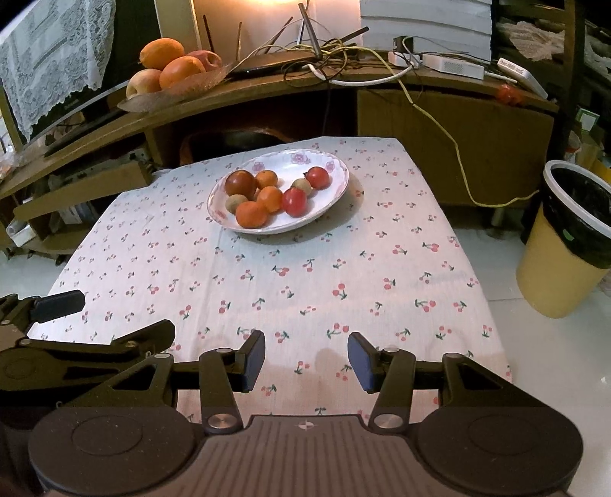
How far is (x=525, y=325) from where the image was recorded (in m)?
0.461

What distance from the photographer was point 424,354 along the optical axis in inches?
7.79

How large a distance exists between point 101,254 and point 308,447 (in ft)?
1.448

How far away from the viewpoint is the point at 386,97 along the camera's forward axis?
0.400 metres

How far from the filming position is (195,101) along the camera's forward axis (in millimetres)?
391

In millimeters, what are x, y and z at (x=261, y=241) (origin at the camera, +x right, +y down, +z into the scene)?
(-52, -31, 313)

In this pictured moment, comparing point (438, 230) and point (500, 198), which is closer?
point (438, 230)

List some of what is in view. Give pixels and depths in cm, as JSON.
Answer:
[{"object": "polished wooden shelf", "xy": [267, 82], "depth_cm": 38.7}, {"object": "smooth yellow plastic bin", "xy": [550, 275], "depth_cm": 41.2}, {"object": "fruits", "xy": [273, 193], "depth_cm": 32.1}, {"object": "white plate", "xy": [336, 191], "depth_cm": 32.3}]

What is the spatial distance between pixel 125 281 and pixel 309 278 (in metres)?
0.235

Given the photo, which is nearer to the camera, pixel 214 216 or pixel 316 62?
pixel 214 216

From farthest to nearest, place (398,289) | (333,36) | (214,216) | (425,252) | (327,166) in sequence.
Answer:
(333,36), (327,166), (214,216), (425,252), (398,289)

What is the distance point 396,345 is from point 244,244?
19.7 cm

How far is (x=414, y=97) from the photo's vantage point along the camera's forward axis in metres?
0.388

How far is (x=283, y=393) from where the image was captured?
0.197 meters

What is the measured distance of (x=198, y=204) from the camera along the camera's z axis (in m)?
0.391

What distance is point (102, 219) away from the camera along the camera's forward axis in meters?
0.418

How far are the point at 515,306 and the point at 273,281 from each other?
1.769ft

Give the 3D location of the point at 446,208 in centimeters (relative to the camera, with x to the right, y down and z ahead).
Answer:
(38.6, -16.7, 71.0)
